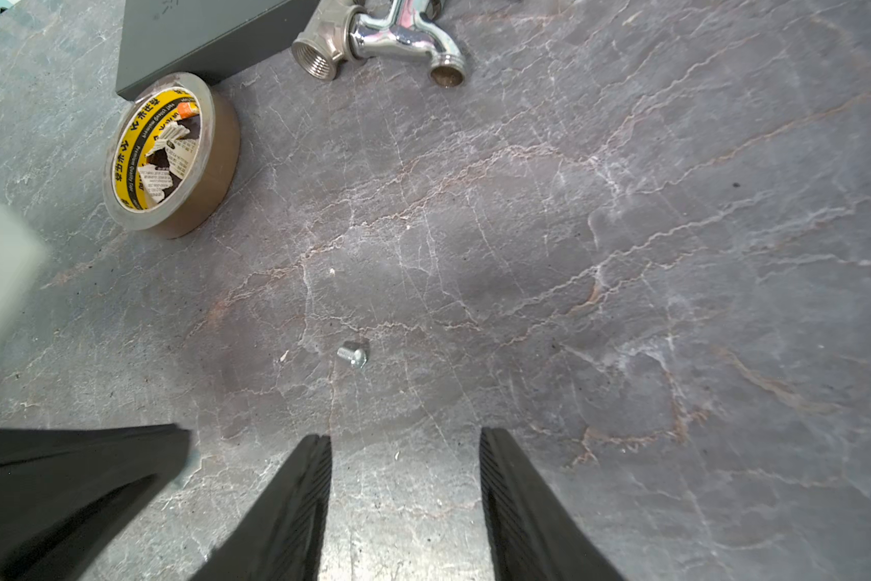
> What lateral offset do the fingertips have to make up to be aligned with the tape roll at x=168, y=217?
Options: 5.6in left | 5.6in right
5.6in left
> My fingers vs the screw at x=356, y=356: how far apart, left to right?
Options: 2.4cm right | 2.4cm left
2.4cm left
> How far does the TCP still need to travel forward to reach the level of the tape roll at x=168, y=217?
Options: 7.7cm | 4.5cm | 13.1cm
13.1cm
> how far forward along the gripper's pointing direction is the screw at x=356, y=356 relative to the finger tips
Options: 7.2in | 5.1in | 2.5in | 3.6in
2.5in
